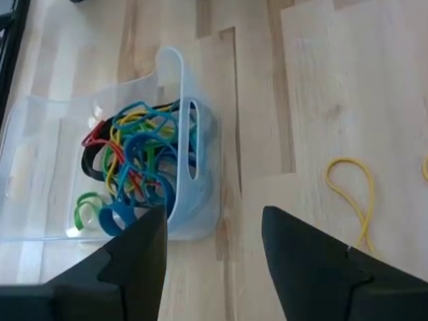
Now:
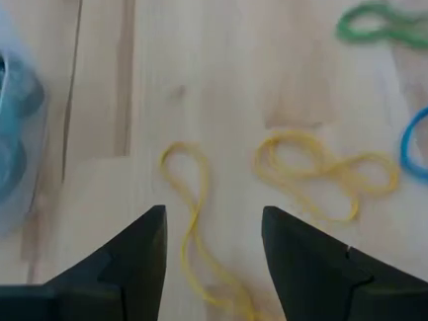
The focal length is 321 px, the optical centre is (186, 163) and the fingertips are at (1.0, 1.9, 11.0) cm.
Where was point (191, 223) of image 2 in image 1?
[362, 231]
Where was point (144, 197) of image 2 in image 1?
[313, 208]
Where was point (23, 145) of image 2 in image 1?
[209, 169]
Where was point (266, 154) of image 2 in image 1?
out of view
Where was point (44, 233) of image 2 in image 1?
[232, 239]
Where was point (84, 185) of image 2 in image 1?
[259, 199]
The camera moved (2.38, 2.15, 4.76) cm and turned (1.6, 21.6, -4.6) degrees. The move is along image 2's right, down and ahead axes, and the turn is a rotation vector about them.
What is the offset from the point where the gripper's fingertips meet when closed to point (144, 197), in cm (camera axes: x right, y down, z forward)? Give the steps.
Same point in image 1: (313, 208)
Lens distortion: small
Corrected for the turn = (313, 208) rotated by (-1.6, -21.6, 4.6) degrees = (182, 219)
Shift in x = 182 - 144 = 38 px
Pixels from centre = 182 - 186 = -4 px
Depth = (focal length × move right - pixels from centre × move ahead) / shift = (321 × 2.38 - (-4) × 4.76) / 38 = (763.98 - (-19.04)) / 38 = 783.02 / 38 = 20.6 cm
Right of the camera = (x - centre x) × depth / focal length = (144 - 186) × 20.6 / 321 = -2.7 cm
Down from the camera = (y - centre y) × depth / focal length = (197 - 163) × 20.6 / 321 = 2.2 cm
From the fingertips = (right, down, depth) - fingertips = (-2.7, 2.2, 20.6) - (1.0, 1.9, 11.0) = (-3.7, 0.3, 9.6) cm
Would closing now pinch that exact spot? no
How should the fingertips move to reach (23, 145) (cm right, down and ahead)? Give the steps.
Same point in image 1: (209, 169)
Lens distortion: small
Corrected for the turn = (209, 169) rotated by (-1.6, -21.6, 4.6) degrees = (84, 175)
Shift in x = 84 - 23 = 61 px
Pixels from centre = 84 - 186 = -102 px
Depth = (focal length × move right - pixels from centre × move ahead) / shift = (321 × 2.38 - (-102) × 4.76) / 61 = (763.98 - (-485.52)) / 61 = 1249.5 / 61 = 20.5 cm
Right of the camera = (x - centre x) × depth / focal length = (23 - 186) × 20.5 / 321 = -10.4 cm
Down from the camera = (y - centre y) × depth / focal length = (145 - 163) × 20.5 / 321 = -1.1 cm
From the fingertips = (right, down, depth) - fingertips = (-10.4, -1.1, 20.5) - (1.0, 1.9, 11.0) = (-11.4, -3.0, 9.5) cm
Would closing now pinch that exact spot? no
